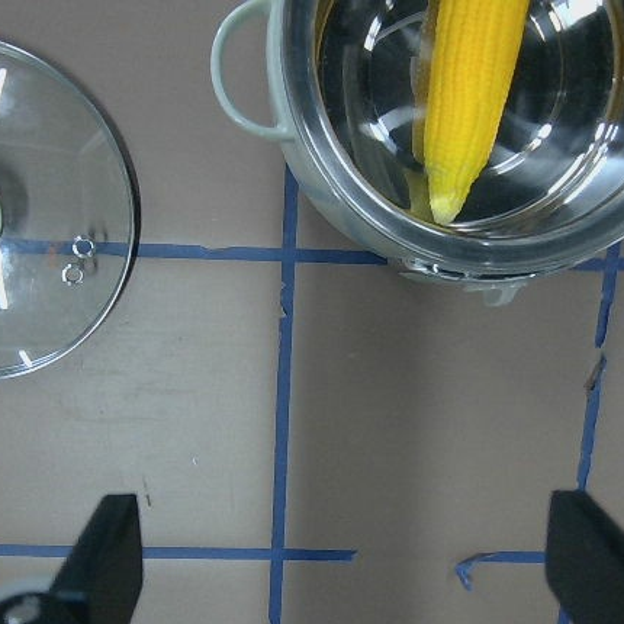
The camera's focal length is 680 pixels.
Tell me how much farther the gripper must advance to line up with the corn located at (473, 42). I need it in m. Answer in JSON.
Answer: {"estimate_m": 0.256}
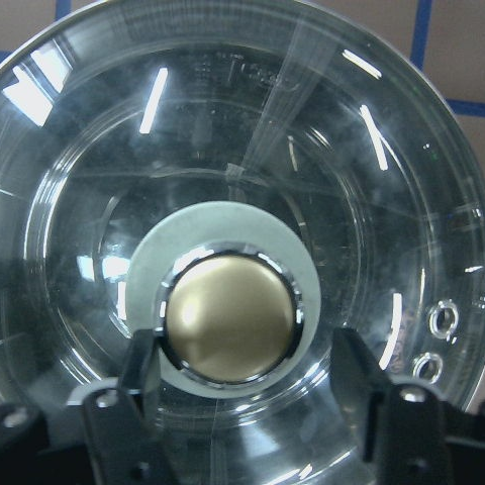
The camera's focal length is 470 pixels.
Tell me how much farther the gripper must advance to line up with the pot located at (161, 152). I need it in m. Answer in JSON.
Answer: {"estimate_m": 0.051}
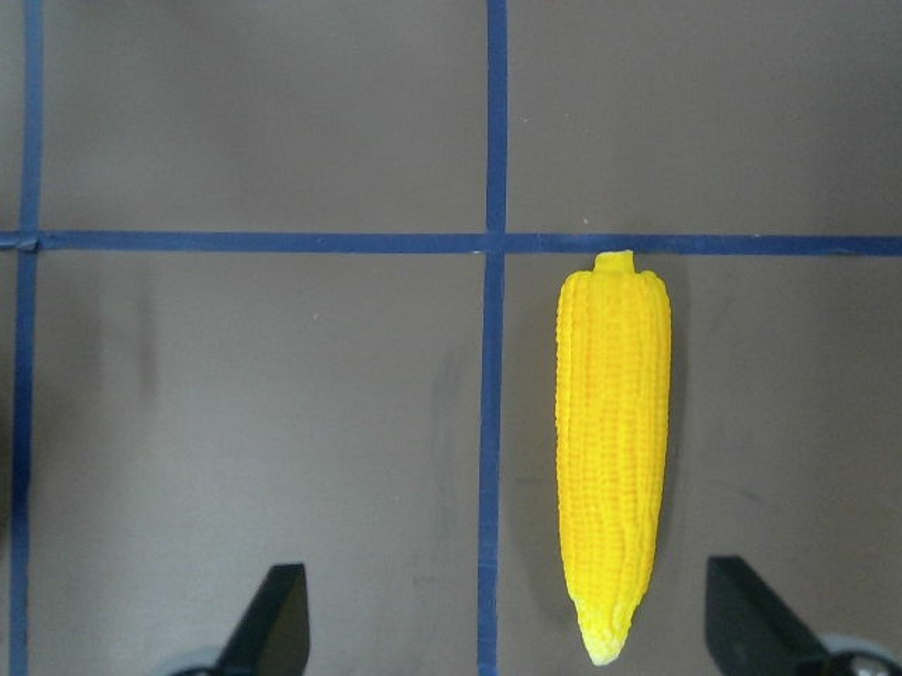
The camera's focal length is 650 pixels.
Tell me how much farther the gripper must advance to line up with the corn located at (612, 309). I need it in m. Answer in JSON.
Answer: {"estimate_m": 0.130}
